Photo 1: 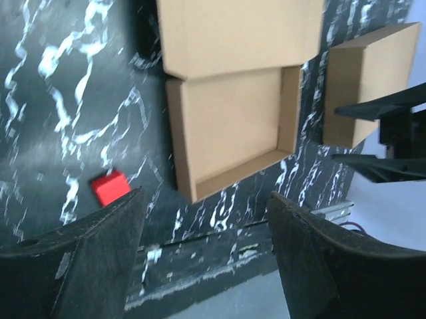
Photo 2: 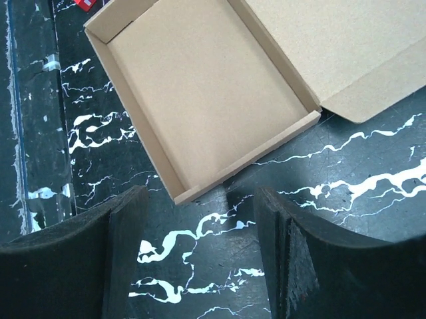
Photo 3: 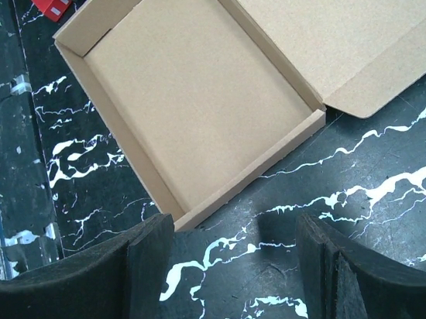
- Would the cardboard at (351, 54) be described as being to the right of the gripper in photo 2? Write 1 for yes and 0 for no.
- 1
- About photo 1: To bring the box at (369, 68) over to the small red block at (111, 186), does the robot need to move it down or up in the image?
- down
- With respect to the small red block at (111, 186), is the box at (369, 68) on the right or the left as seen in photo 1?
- right
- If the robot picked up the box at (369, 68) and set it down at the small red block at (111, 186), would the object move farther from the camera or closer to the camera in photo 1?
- closer
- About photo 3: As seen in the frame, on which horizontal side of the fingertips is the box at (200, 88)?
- left
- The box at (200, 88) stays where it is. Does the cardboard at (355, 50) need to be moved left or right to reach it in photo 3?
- left
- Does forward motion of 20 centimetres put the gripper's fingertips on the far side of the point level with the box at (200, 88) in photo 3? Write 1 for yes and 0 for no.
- 1
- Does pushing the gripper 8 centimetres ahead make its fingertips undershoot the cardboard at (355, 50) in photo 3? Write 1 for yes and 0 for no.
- 1
